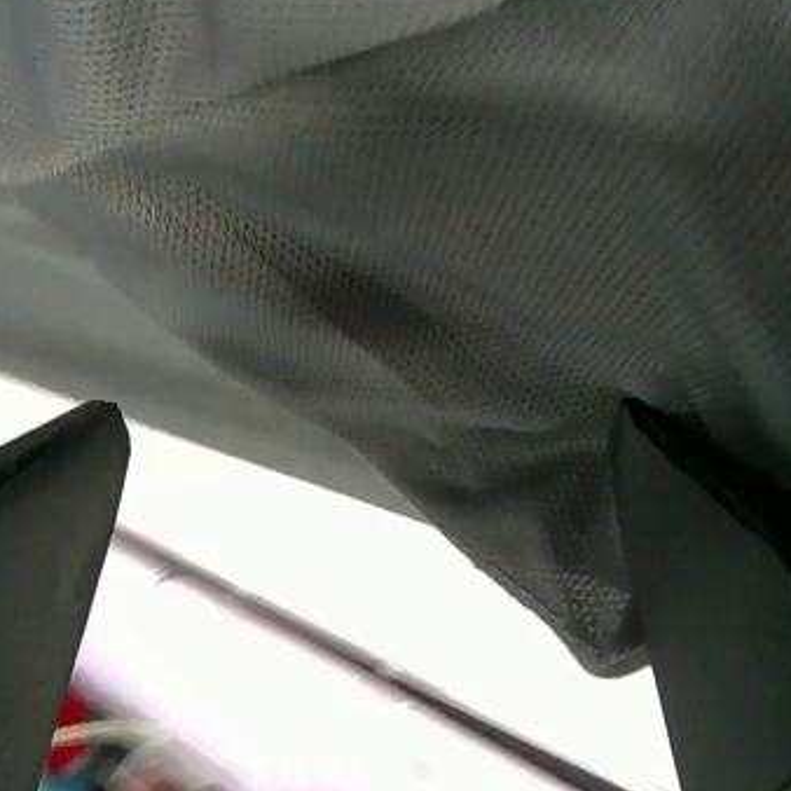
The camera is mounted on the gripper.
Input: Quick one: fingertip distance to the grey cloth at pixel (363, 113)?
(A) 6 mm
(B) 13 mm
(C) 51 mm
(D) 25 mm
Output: C
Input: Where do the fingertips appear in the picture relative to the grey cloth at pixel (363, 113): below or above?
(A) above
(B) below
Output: B
